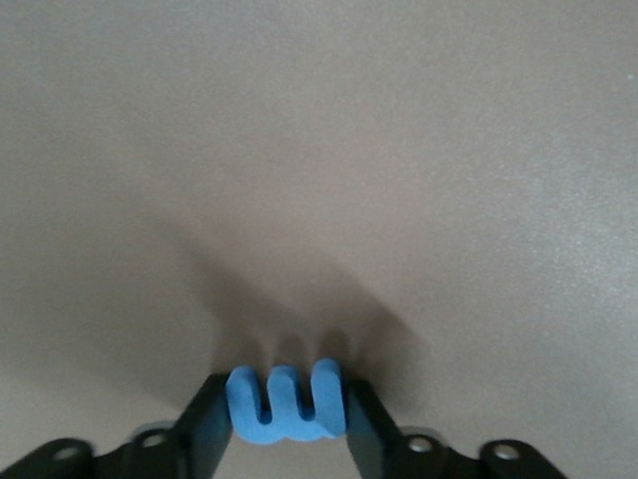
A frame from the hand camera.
### Determine whether the point at (494, 18) is positioned farther from the camera than the three-pronged blue letter seen at (286, 404). True or false?
False.

### Tell me the distance from the camera to the point at (320, 373). (in mm)
About 144 mm.

### Report the depth value at the point at (162, 230). (in mm)
About 143 mm.

### Depth estimate for the point at (146, 77), please. (in mm)
About 133 mm.

### How much distance separates the camera from the point at (347, 462)? (in mm)
About 158 mm.

